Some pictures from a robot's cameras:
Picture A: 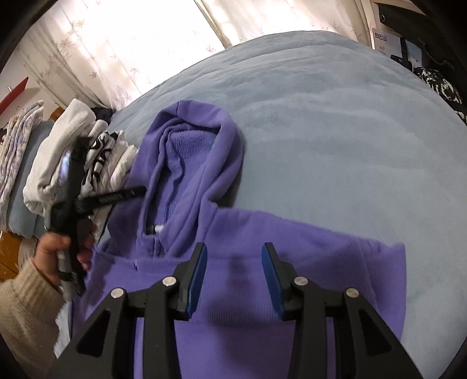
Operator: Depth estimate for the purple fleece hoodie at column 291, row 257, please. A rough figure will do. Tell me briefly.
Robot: About 14 centimeters.
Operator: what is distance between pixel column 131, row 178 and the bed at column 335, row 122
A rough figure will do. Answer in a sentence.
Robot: My estimate is 34 centimeters.
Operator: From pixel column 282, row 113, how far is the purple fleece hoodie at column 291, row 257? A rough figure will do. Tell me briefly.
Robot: Somewhere around 23 centimeters.
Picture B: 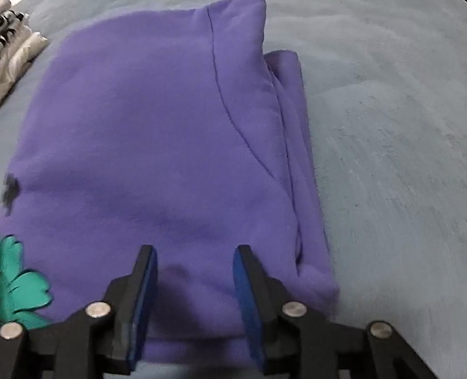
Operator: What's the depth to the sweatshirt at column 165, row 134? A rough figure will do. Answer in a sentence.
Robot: Its depth is about 16 centimeters.
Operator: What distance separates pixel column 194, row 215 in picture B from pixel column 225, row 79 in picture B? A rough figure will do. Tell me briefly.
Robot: Looks like 9 centimeters.
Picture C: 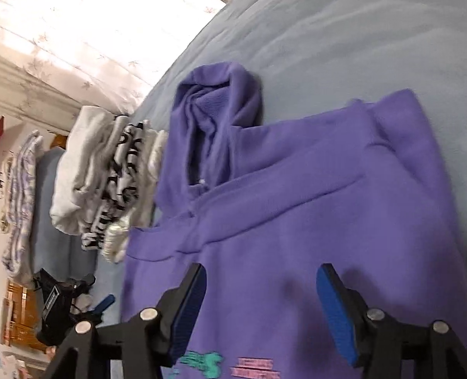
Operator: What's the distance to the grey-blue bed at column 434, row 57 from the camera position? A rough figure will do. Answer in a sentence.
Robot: It's roughly 13 centimeters from the lens.
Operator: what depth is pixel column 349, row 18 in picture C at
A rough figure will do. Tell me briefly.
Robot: Roughly 24 centimeters from the viewpoint.
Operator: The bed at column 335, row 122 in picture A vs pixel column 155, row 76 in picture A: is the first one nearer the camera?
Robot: Yes.
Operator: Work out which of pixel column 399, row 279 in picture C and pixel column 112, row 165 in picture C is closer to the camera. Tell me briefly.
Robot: Pixel column 399, row 279 in picture C, I think.
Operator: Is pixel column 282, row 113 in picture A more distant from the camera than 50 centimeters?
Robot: No.
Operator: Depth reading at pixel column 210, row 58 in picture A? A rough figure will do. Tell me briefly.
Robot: Looks like 71 centimeters.
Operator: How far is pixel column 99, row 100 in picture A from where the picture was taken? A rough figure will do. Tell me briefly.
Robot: Somewhere near 92 centimeters.
